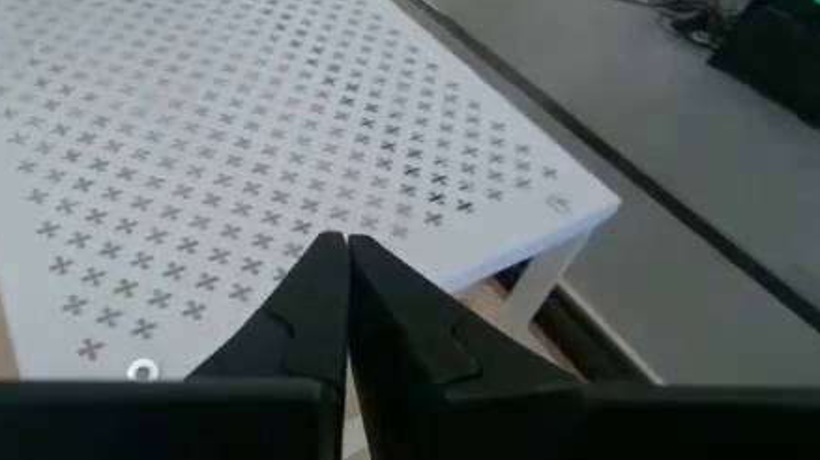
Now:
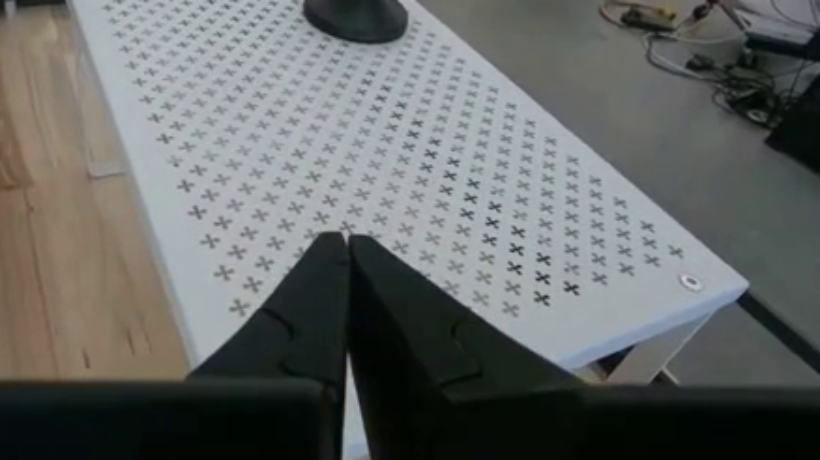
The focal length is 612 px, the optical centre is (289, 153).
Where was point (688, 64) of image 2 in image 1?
out of view
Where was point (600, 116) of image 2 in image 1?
[548, 47]
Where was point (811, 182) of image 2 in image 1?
[749, 98]
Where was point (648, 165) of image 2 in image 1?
[596, 92]
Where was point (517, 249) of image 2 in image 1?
[381, 183]
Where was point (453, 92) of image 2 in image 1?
[335, 22]
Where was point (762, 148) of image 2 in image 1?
[705, 69]
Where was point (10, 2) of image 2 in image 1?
out of view
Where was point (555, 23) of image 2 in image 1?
out of view
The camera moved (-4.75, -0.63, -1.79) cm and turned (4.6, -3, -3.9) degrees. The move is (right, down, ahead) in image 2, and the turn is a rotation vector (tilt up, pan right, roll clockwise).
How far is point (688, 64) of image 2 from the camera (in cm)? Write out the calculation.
Same point in image 1: out of view, so can't triangulate
Estimated depth ~ 268.6 cm
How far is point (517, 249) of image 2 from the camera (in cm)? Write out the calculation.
Same point in image 1: (381, 183)
Lens distortion: small
With the camera's turn undone = (381, 183) rotated by (-4.6, 3, 3.9) degrees = (411, 240)
Parallax in x = 411 - 517 = -106 px
Pixels from centre = 411 - 289 = 122 px
Depth = (focal length * move right - pixels from centre * move ahead) / parallax = (612 * (-4.75) - 122 * (-1.79)) / (-106) = (-2907 - (-218.38)) / (-106) = -2688.62 / (-106) = 25.4 cm
